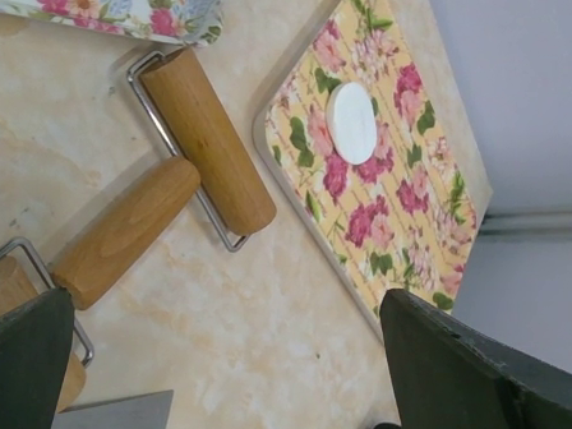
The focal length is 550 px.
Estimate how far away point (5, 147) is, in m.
0.23
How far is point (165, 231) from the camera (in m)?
0.30
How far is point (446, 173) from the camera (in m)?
0.55
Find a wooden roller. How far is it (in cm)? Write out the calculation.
Pixel: (175, 82)
Endpoints: (163, 60), (262, 227)
Size in the image = sqrt((262 - 163)^2 + (227 - 60)^2) = 194 px
True size: about 10.5 cm
Depth = focal length * true size / size in the image = 550 * 10.5 / 194 = 29.8 cm
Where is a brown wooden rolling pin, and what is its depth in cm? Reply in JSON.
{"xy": [127, 229], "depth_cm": 25.0}
